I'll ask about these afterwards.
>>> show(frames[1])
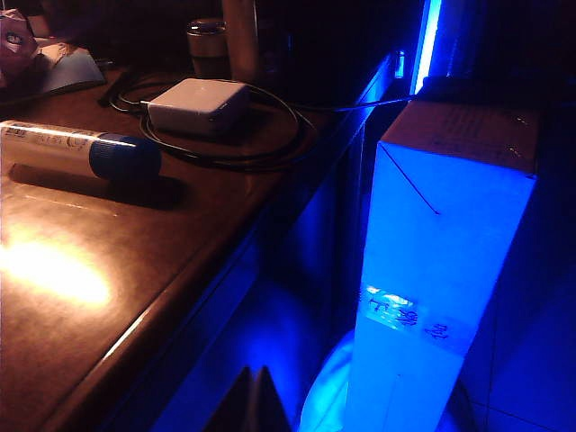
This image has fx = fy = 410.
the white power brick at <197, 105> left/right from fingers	Left 0.093 m
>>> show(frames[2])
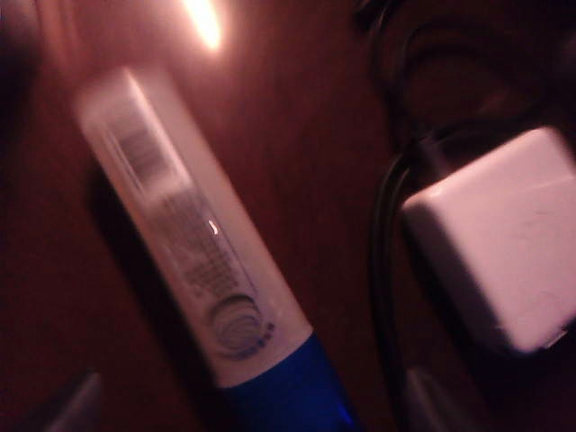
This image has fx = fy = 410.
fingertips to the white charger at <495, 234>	0.125 m
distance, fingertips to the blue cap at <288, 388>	0.043 m
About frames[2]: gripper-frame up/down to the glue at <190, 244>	Up 0.003 m
